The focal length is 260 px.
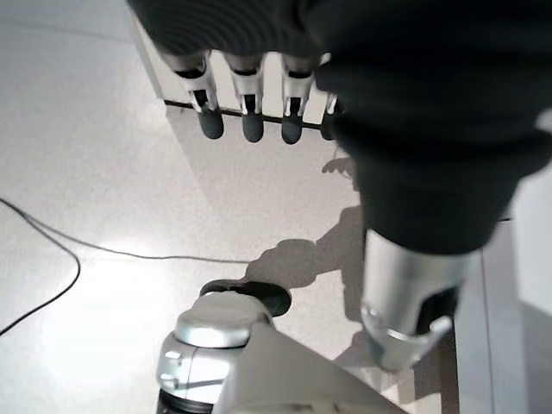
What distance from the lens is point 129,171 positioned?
1.970 ft

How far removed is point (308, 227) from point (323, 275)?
0.118 meters

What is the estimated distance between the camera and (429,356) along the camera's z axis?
0.603 meters

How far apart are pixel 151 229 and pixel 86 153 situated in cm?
22.8

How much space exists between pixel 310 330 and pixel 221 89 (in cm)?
57.0

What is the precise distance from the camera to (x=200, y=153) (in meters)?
0.636

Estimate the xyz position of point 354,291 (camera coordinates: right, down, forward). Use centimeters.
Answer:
(18.9, 14.3, 61.3)

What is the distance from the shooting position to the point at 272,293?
0.568 m

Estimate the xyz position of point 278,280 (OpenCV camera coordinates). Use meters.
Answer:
(0.013, 0.117, 0.598)

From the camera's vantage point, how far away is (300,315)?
0.591 meters

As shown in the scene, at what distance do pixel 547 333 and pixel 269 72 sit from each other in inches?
24.55

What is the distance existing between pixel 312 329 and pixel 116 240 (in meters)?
0.465

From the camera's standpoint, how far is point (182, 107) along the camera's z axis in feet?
2.143

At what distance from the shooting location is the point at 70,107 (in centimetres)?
61.5

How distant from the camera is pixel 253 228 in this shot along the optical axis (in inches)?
24.19

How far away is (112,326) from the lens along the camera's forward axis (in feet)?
1.726

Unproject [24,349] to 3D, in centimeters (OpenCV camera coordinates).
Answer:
(-46.1, 22.4, 49.5)

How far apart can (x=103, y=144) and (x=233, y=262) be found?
398 mm
